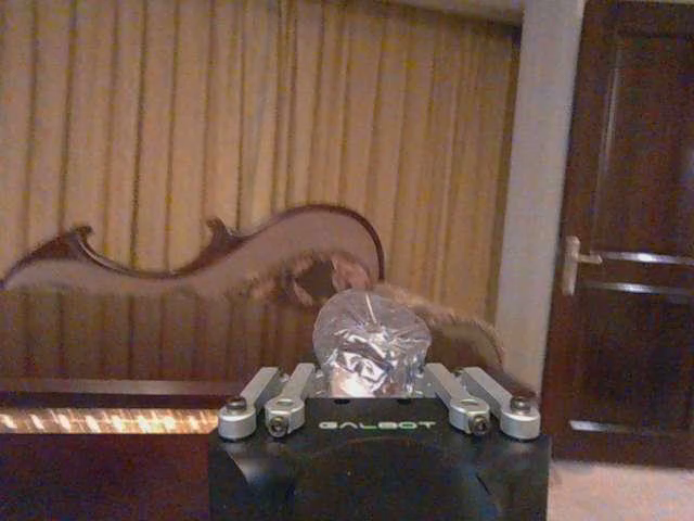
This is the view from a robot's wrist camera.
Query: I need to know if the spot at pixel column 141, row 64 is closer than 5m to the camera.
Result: yes
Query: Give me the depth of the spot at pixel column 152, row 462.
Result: about 0.38m
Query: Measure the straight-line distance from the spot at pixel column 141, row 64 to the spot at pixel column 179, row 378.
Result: about 2.41m
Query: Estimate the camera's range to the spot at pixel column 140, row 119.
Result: about 2.31m
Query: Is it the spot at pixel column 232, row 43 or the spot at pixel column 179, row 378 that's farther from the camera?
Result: the spot at pixel column 232, row 43
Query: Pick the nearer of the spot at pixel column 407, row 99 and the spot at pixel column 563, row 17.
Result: the spot at pixel column 563, row 17
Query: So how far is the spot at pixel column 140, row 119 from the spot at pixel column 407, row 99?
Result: about 1.55m
